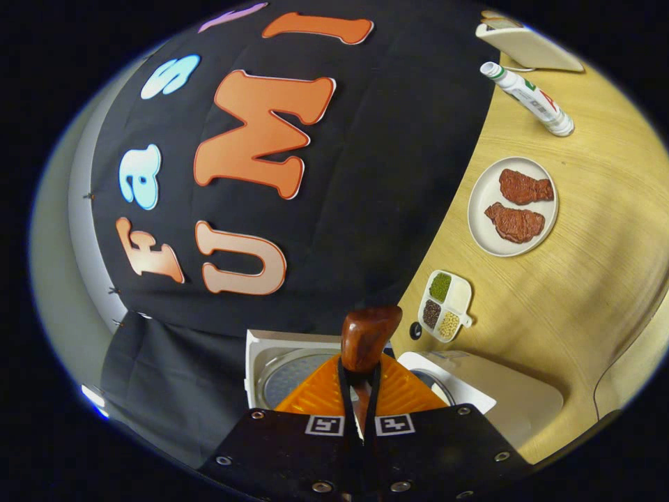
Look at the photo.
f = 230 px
Question: depth check: the point at x=465, y=320 beyond the spoon seen at x=365, y=335? Yes or no?
Answer: Yes.

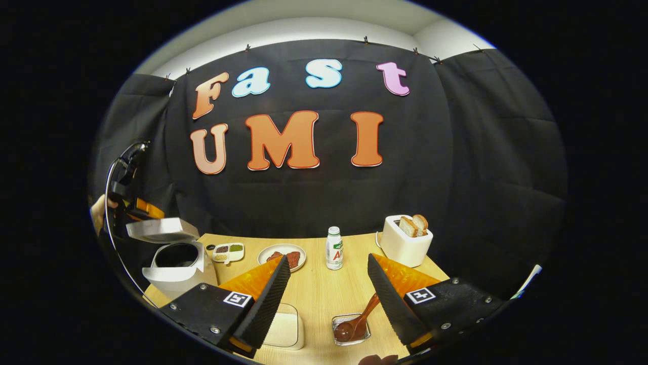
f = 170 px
Question: depth check: the point at x=447, y=261 beyond the point at x=205, y=260? Yes or no?
Answer: Yes.

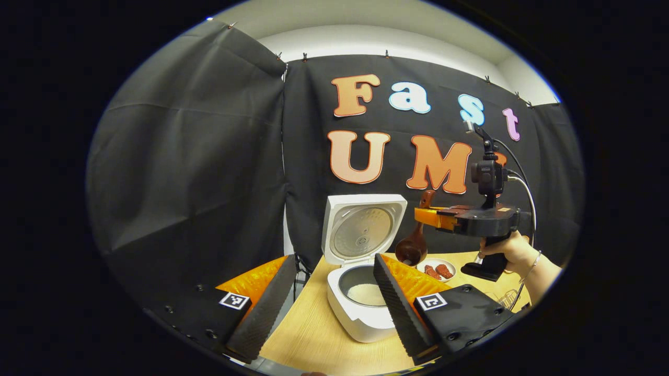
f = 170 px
Question: depth check: the wooden spoon seen at x=413, y=245 beyond the point at x=378, y=164? Yes or no?
Answer: No.

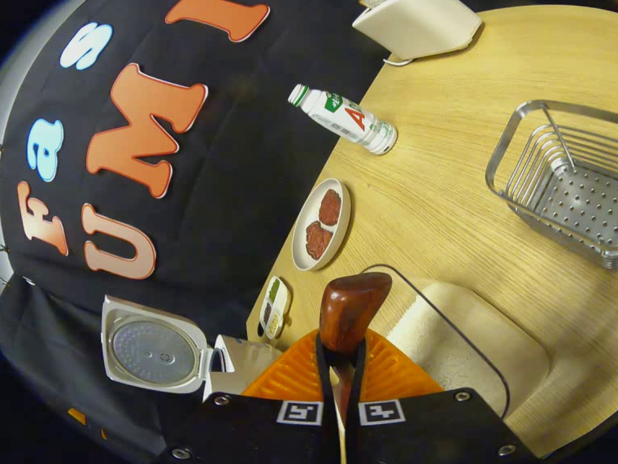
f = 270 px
Question: depth check: the small dish seen at x=275, y=307 beyond the white bottle seen at x=345, y=118? Yes or no?
Answer: Yes.

